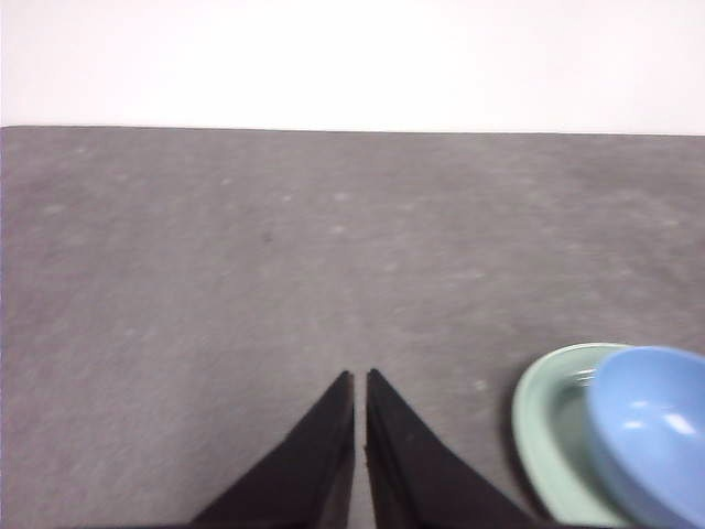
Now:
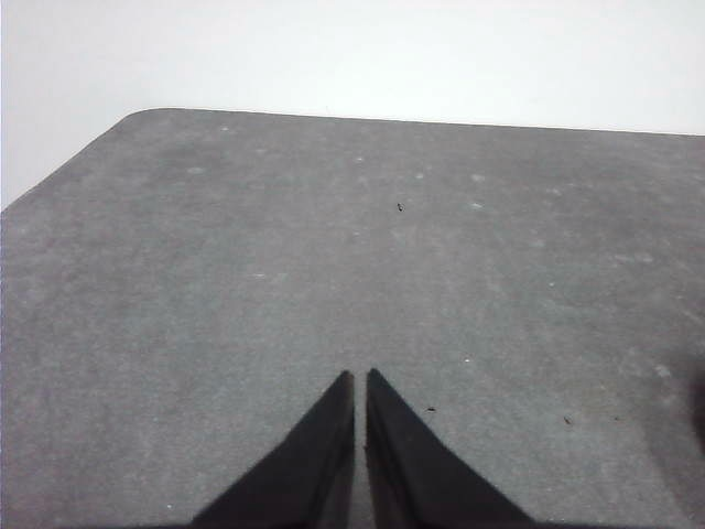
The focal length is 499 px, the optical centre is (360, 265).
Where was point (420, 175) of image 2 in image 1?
[287, 197]
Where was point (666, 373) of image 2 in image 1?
[484, 386]
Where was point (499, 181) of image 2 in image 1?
[360, 199]
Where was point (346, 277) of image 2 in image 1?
[216, 324]
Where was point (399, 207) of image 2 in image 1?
[267, 238]
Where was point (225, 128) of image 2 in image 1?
[81, 150]
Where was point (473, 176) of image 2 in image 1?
[336, 195]
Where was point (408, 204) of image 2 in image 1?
[275, 233]
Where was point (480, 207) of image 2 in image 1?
[342, 231]
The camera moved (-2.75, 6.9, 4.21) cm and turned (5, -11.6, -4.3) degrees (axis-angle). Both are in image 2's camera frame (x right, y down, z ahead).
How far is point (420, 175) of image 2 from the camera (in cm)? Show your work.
Same point in image 1: (287, 197)
Lens distortion: small
Corrected for the turn = (287, 197) rotated by (-5, 11.6, 4.3) degrees = (392, 240)
Parallax in y = 240 − 175 = 65 px
Pixels from centre = 240 − 265 = -25 px
Depth = (focal length × move down − pixels from centre × move ahead) ÷ parallax = (499 × 6.9 − (-25) × 4.21) ÷ 65 = (3443.1 − (-105.25)) ÷ 65 = 3548.35 ÷ 65 = 54.6 cm
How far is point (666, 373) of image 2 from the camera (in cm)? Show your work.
Same point in image 1: (484, 386)
Lens distortion: small
Corrected for the turn = (484, 386) rotated by (-5, 11.6, 4.3) degrees = (591, 458)
Parallax in y = 458 − 373 = 85 px
Pixels from centre = 458 − 265 = 193 px
Depth = (focal length × move down − pixels from centre × move ahead) ÷ parallax = (499 × 6.9 − 193 × 4.21) ÷ 85 = (3443.1 − 812.53) ÷ 85 = 2630.57 ÷ 85 = 30.9 cm
